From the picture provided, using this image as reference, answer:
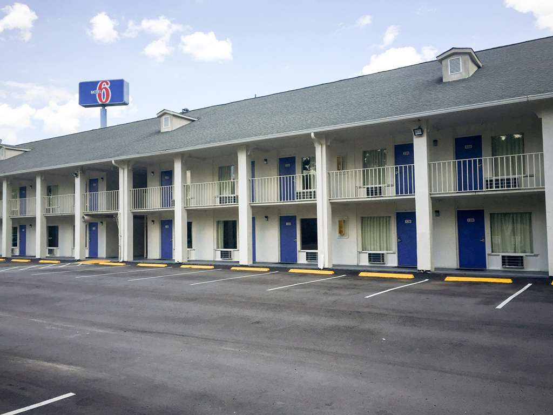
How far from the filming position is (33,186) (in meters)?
29.2

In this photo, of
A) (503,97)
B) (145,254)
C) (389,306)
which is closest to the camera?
(389,306)

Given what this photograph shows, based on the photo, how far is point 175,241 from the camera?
857 inches

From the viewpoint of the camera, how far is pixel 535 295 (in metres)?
10.4

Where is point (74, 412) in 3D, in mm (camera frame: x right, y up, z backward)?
(-2136, -2159, -4559)

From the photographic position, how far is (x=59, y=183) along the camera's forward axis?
2803 cm

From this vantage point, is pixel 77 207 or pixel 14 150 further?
pixel 14 150

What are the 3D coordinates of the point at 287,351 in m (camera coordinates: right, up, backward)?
(0.17, -2.20, -6.59)

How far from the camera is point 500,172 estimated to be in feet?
49.8

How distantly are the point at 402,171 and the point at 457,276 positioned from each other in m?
4.68

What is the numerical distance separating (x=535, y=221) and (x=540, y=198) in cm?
83

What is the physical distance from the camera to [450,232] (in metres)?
16.3

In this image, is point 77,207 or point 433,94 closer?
point 433,94

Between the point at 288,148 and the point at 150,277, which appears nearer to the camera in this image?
the point at 150,277

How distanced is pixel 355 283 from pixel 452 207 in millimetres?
5661

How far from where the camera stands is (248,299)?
1109 centimetres

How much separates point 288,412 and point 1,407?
3.10 metres

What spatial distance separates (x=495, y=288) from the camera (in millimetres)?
11680

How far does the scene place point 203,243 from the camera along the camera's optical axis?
22.5 meters

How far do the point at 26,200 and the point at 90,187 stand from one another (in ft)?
16.4

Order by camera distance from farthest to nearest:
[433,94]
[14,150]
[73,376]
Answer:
[14,150]
[433,94]
[73,376]

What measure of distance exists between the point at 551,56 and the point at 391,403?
606 inches

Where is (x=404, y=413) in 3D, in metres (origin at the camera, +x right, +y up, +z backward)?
(1.29, -2.08, -4.36)
